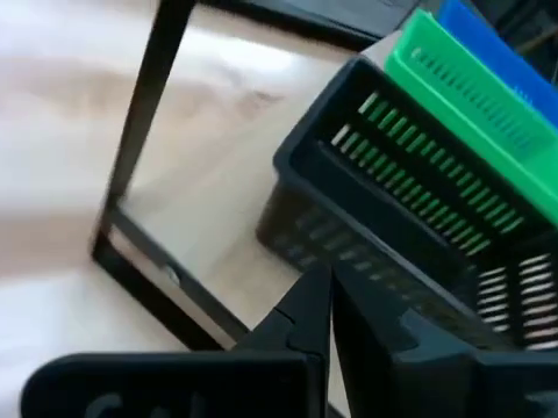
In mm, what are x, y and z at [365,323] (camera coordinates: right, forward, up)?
(16, 69, -21)

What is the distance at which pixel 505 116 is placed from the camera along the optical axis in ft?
1.016

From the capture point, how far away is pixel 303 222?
0.607 ft

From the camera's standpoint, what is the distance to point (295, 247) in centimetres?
20.1

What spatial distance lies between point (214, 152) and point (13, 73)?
113 mm

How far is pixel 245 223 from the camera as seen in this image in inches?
8.89

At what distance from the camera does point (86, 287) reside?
0.167m

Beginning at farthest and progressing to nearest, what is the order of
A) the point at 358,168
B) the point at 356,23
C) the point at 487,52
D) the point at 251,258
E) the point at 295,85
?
1. the point at 356,23
2. the point at 487,52
3. the point at 295,85
4. the point at 358,168
5. the point at 251,258

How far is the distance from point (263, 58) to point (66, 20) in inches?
6.11

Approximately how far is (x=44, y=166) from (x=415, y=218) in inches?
9.45

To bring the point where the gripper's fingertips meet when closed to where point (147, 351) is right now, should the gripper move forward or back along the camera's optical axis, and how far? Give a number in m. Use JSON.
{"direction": "forward", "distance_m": 0.061}

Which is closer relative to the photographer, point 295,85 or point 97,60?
point 97,60

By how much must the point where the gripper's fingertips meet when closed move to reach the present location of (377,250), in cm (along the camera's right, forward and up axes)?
(3.1, 6.3, 0.1)

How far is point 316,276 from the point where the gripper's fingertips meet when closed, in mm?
18

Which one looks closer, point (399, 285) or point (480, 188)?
point (399, 285)

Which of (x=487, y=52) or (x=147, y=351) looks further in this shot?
(x=487, y=52)

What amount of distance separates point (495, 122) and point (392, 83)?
0.147 meters

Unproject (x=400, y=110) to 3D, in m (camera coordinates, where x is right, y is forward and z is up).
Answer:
(0.078, 0.238, 0.063)

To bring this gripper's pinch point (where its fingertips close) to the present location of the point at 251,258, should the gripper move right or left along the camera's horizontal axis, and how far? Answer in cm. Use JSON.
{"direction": "left", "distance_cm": 3.0}

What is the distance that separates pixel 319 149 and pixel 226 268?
11.7cm

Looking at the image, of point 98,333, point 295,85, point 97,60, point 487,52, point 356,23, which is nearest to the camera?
point 98,333

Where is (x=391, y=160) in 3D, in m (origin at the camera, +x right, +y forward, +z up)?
(0.079, 0.263, 0.034)

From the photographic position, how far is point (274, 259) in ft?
0.707

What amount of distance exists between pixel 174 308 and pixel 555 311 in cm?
20.7

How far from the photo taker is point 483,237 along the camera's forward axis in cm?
27.2

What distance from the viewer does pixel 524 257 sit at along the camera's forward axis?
249mm

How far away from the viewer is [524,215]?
0.244 meters
